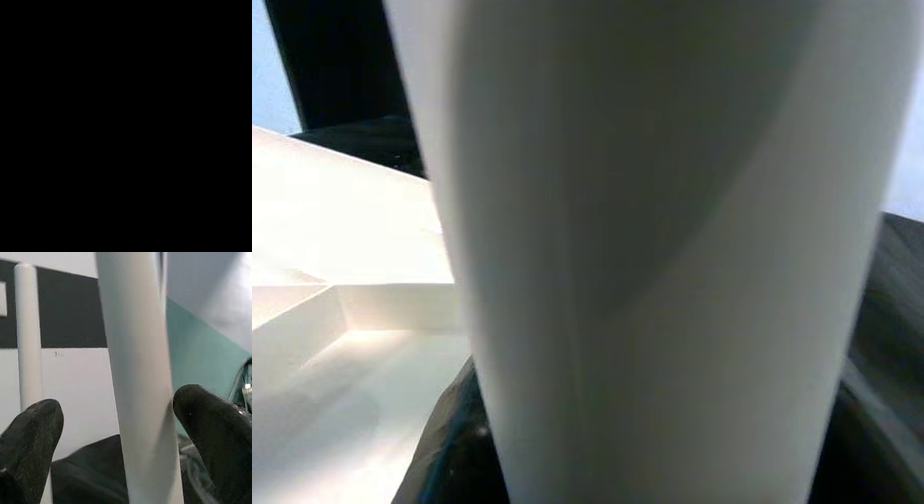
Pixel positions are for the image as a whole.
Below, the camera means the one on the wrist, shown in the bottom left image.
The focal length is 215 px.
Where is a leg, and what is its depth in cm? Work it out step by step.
Pixel: (135, 357)
Edges: (112, 380), (170, 374)
Span in the image = sqrt((170 - 112)**2 + (380 - 374)**2) = 58 px
Physical span ~ 2.7 cm
Distance from the camera = focal length * physical span / span in the image = 215 * 2.7 / 58 = 10.0 cm
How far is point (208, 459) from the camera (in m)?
0.08
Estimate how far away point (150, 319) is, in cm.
9.4
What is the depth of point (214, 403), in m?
0.08
